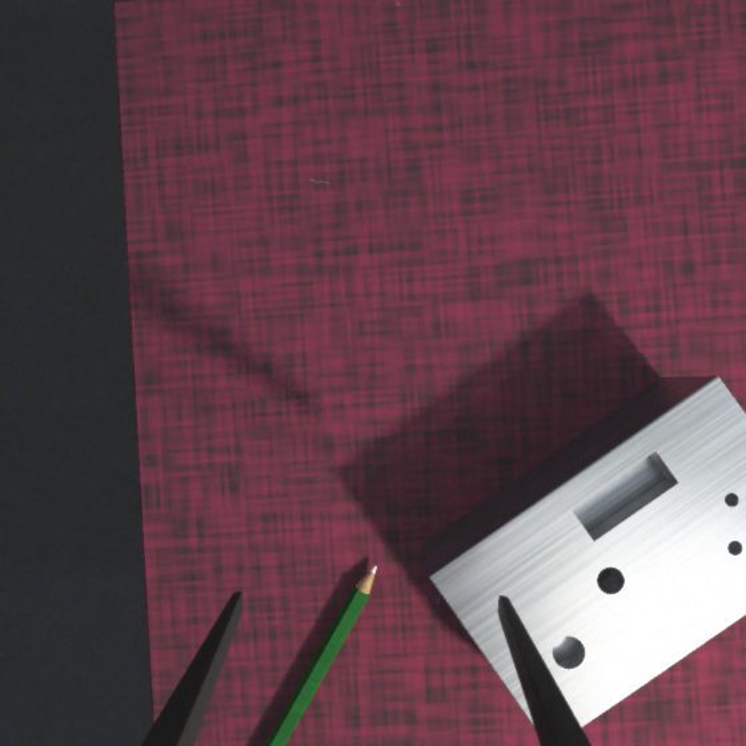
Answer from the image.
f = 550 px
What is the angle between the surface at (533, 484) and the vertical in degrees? About 0°
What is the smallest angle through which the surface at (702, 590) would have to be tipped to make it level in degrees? About 0°
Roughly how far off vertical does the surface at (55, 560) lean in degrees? About 90°
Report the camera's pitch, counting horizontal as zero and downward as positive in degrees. About 88°
